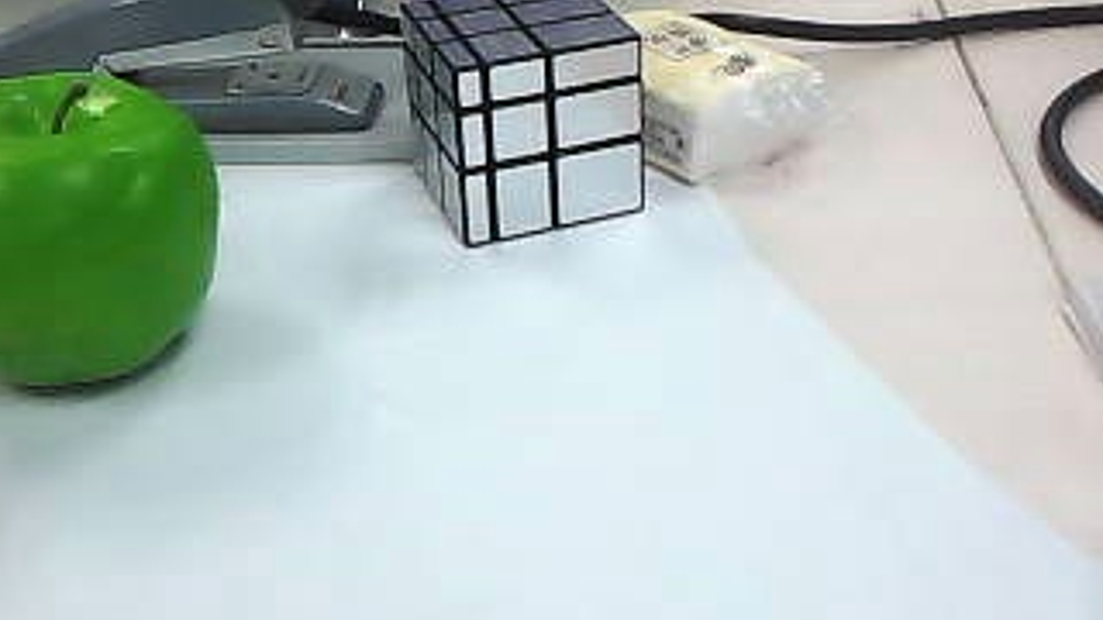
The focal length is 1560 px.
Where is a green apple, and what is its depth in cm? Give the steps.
Pixel: (49, 198)
Opposite edges: (41, 78), (64, 384)
Apparent size = sqrt((64 - 41)^2 + (384 - 78)^2) = 307 px
Physical size ≈ 7.7 cm
Depth = focal length * physical size / apparent size = 1560 * 7.7 / 307 = 39.1 cm
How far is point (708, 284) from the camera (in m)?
0.439
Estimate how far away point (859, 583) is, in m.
0.332
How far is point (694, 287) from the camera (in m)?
0.437
